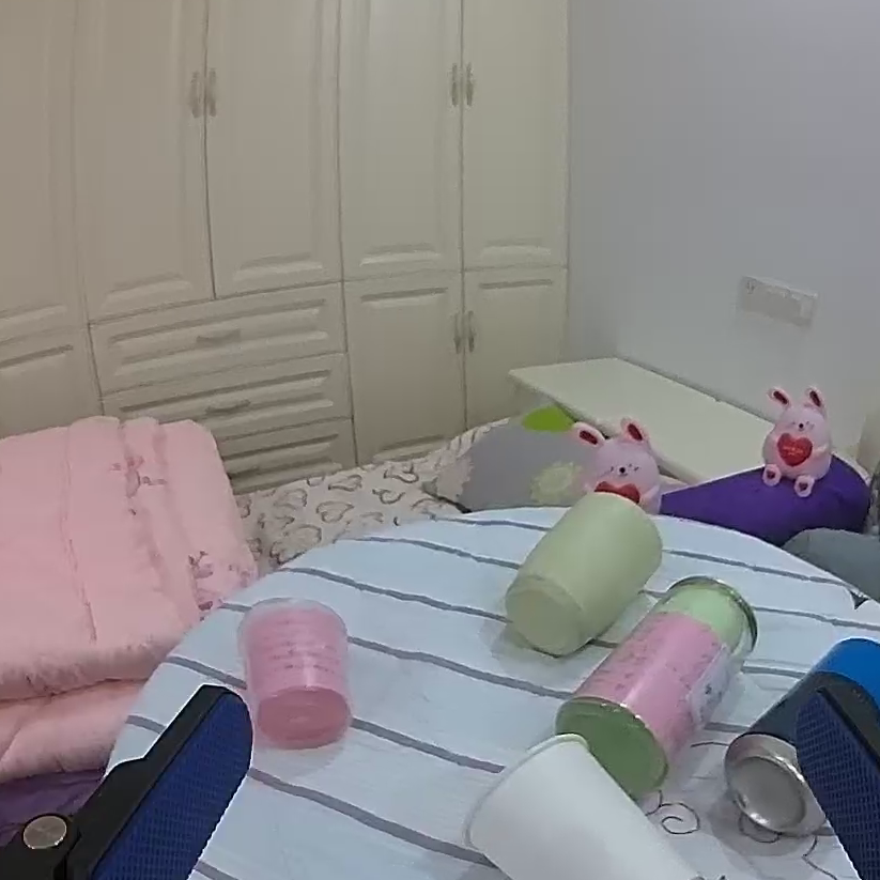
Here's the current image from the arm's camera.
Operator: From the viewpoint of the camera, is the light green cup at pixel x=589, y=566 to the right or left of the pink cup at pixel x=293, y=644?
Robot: right
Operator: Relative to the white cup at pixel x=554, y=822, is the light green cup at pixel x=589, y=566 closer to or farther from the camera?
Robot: farther
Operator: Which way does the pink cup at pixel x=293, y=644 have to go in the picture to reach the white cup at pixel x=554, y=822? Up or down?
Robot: down
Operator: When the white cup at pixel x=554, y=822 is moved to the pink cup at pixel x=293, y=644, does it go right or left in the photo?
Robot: left
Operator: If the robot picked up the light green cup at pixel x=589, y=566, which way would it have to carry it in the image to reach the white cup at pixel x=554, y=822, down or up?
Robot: down
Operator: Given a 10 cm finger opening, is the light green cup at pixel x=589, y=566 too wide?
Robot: no
